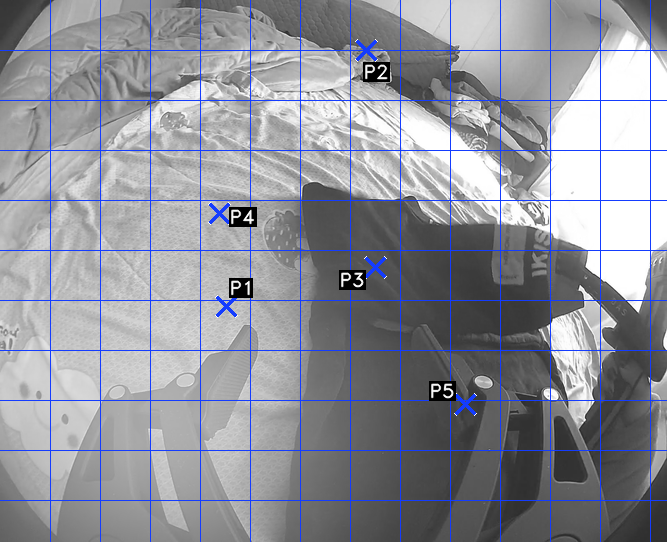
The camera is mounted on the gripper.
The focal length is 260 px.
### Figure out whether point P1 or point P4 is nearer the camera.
Point P1.

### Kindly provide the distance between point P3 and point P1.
Approximately 0.132 metres.

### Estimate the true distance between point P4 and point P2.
Approximately 1.657 metres.

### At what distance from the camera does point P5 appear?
Approximately 0.062 metres.

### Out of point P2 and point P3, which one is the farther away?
Point P2.

